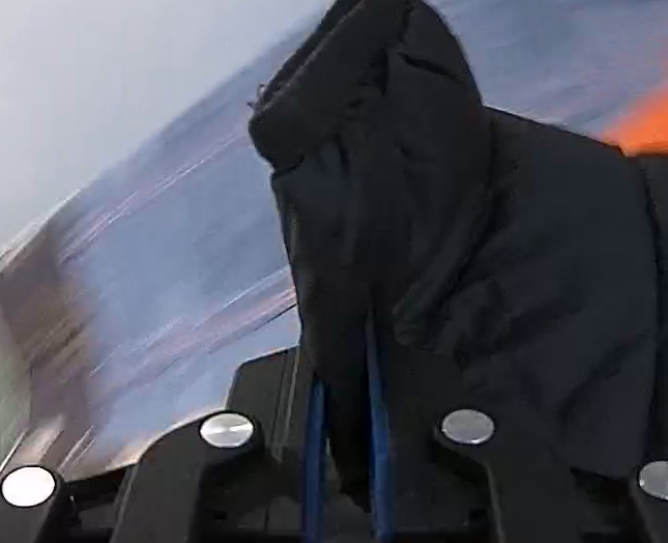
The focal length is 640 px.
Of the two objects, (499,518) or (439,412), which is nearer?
(499,518)

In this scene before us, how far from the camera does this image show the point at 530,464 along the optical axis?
0.074 meters

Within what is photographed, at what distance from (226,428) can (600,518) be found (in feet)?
0.160

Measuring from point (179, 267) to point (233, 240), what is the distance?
133 millimetres

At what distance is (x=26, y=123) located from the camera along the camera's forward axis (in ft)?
5.075

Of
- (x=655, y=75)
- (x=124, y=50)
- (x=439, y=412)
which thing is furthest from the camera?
(x=124, y=50)

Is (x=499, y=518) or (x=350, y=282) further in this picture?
(x=350, y=282)

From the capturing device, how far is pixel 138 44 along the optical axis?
1.409m

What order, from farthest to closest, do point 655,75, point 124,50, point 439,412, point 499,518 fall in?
point 124,50
point 655,75
point 439,412
point 499,518

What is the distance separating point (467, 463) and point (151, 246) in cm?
128.6

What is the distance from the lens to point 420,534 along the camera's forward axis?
70 mm

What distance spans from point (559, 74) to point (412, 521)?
1.013 m

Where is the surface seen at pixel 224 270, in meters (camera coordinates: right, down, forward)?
(-0.209, 0.002, 1.213)

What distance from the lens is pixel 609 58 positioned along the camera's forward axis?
911mm

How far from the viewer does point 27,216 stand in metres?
1.651

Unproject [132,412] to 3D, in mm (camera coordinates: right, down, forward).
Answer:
(-380, 280, 1162)

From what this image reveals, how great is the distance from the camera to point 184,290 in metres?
1.239

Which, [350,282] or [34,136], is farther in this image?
[34,136]

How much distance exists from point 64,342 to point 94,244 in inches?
10.39

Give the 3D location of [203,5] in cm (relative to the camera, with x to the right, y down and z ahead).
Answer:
(-30.3, -59.7, 134.5)

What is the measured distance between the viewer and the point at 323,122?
10.1 centimetres

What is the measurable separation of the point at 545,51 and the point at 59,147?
1.228 m

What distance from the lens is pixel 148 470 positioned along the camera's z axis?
7.5 cm
